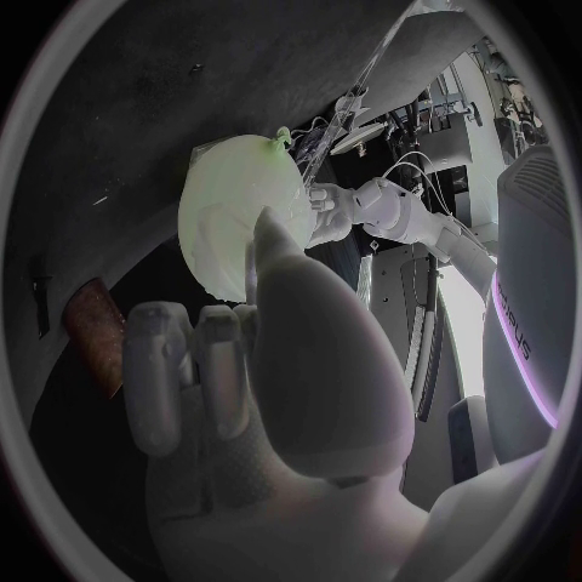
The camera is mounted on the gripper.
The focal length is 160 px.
Prompt: I need to know: is the point at [374, 294] nearer the camera than the point at [169, 163] is?
Response: no

Prompt: I'm trying to figure out if the point at [308, 109] or the point at [172, 161] is closer to the camera. Which? Use a full sentence.
Response: Between the point at [308, 109] and the point at [172, 161], the lens is nearest to the point at [172, 161].

Prompt: Which is nearer in depth, the point at [285, 113] or the point at [384, 300]? Use a full sentence.
Response: From the camera's viewpoint, the closer of the point at [285, 113] and the point at [384, 300] is the point at [285, 113].

Prompt: distance camera the point at [403, 249]
Use a full sentence.
Response: Seen from the camera, the point at [403, 249] lies at a depth of 2067 mm.

Prompt: Tell me how far it is between the point at [285, 113] and the point at [172, 161]. Use a full sentence.
Response: The direct distance between the point at [285, 113] and the point at [172, 161] works out to 156 mm.

